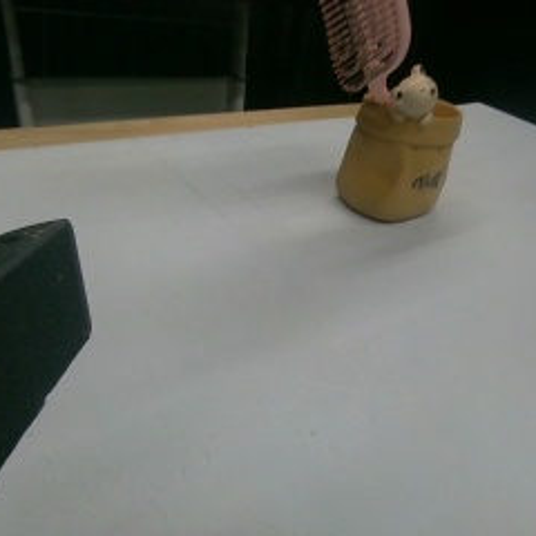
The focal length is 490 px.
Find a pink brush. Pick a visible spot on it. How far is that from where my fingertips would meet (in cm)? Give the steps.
Where the fingertips would meet: at (323, 247), depth ≈ 10.8 cm
Pink brush: at (351, 39), depth ≈ 30.9 cm
Ahead = object depth − fingertip depth = 30.9 − 10.8 = 20.1 cm
Right of the fingertips ≈ 2.7 cm
Down from the fingertips ≈ -14.2 cm
Total distance = √(ahead² + right² + down²) = √(20.1² + 2.7² + (-14.2)²) = 24.8 cm
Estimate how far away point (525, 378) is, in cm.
24.2
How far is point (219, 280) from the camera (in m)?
0.272
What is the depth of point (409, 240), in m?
0.342
